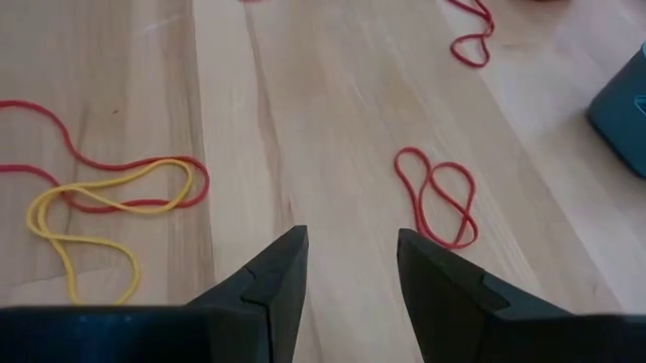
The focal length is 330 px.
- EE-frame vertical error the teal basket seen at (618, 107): Up 0.9 in.
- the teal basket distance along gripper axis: 6.3 in.
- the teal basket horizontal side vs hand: Right.
